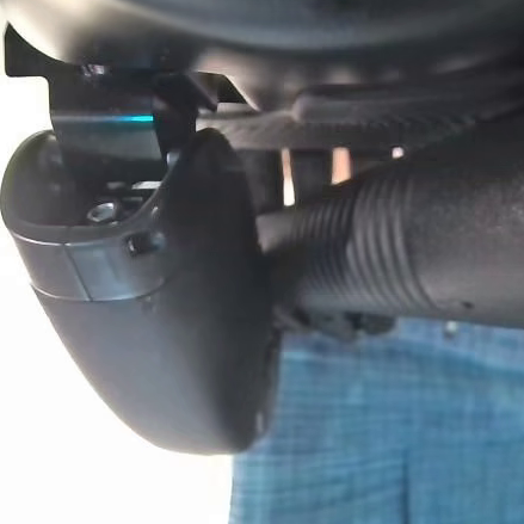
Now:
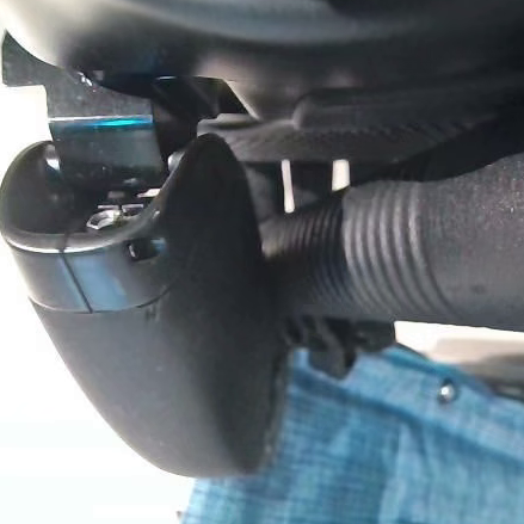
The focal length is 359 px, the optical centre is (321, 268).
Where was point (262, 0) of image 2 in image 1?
moved
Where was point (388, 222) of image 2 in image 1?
moved
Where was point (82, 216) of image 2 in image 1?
on the gripper
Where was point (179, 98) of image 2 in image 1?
on the gripper
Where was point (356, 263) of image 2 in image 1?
moved
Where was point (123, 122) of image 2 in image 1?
moved
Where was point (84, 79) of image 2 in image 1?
moved
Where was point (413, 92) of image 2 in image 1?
on the gripper
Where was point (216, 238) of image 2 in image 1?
on the gripper
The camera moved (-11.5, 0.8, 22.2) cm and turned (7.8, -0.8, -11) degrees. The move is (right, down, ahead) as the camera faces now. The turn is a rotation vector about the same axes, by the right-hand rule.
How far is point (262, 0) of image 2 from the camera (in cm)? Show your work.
Match in image 1: it moved, so can't triangulate
Depth: about 4.3 cm
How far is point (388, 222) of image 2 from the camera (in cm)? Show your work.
Match in image 1: it moved, so can't triangulate
Depth: about 6.5 cm
